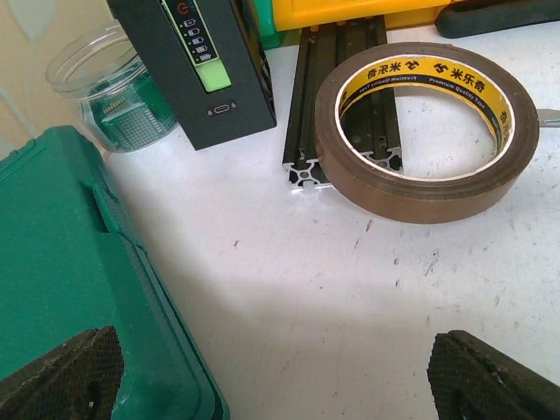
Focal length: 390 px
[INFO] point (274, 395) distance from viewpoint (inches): 5.7
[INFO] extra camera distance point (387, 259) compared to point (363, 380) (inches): 1.1
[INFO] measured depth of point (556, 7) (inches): 9.1
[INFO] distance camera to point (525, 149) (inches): 6.4
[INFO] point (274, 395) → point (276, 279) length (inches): 2.0
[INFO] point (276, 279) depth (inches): 7.0
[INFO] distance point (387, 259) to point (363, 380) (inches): 2.0
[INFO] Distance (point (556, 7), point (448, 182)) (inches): 6.4
